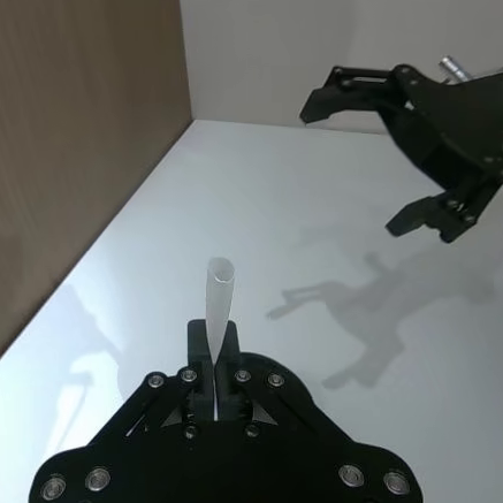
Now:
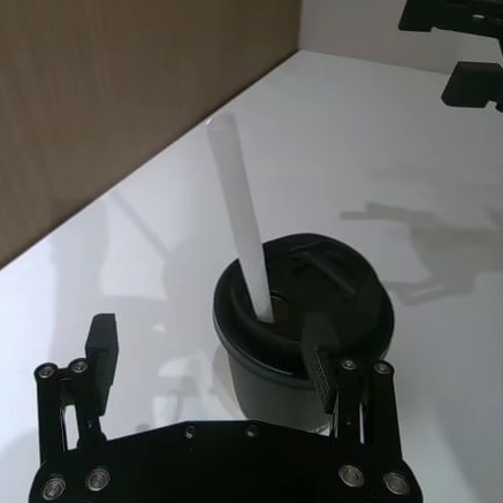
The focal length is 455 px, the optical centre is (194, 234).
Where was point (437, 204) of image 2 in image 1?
[338, 264]
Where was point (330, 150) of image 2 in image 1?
[241, 224]
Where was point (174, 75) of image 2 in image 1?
[86, 180]
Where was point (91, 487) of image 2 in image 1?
on the gripper
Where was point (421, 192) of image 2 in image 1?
[323, 255]
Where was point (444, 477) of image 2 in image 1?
out of view
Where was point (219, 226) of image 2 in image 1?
[156, 325]
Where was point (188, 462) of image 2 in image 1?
on the gripper
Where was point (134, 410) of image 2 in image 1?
out of view
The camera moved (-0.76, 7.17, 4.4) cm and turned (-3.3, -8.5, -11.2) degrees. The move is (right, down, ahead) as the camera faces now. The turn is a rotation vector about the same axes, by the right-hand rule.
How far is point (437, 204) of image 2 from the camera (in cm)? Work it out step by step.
Match in image 1: (338, 264)
Lens distortion: small
With the camera's turn undone = (338, 264) rotated by (3.3, 8.5, 11.2) degrees = (409, 275)
Shift in y = 275 - 204 = 71 px
Pixels from centre = 275 - 234 = 41 px
Depth = (focal length * move down - pixels from centre * move ahead) / shift = (455 * 7.17 - 41 * 4.4) / 71 = (3262.35 - 180.4) / 71 = 3081.95 / 71 = 43.4 cm
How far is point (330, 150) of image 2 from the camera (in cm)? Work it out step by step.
Match in image 1: (241, 224)
Lens distortion: small
With the camera's turn undone = (241, 224) rotated by (3.3, 8.5, 11.2) degrees = (314, 214)
Shift in y = 214 - 150 = 64 px
Pixels from centre = 214 - 234 = -20 px
Depth = (focal length * move down - pixels from centre * move ahead) / shift = (455 * 7.17 - (-20) * 4.4) / 64 = (3262.35 - (-88)) / 64 = 3350.35 / 64 = 52.3 cm
